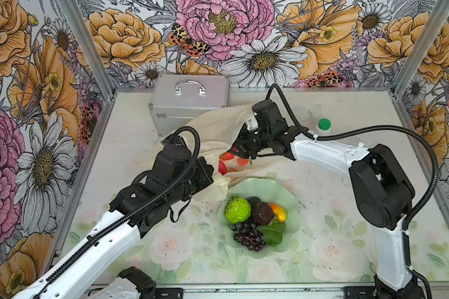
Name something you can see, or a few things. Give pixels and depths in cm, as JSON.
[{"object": "dark brown fruit", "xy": [263, 213], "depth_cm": 81.0}, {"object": "dark purple grape bunch", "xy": [246, 233], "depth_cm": 79.5}]
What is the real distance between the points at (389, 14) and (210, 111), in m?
0.696
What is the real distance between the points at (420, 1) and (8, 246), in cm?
137.4
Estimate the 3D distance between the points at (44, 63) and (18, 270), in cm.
55.7
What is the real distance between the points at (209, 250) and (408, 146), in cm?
77.5
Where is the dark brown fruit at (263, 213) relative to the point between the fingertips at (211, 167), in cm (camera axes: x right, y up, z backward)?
13.6, -12.9, -2.4
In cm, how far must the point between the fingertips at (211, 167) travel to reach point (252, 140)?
13.1
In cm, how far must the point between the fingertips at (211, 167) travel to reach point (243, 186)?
16.7
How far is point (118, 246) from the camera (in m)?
0.491
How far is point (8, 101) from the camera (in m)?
0.740
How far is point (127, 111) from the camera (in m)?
1.174
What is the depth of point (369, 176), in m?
0.535
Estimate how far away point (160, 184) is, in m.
0.573
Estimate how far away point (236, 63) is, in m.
1.191
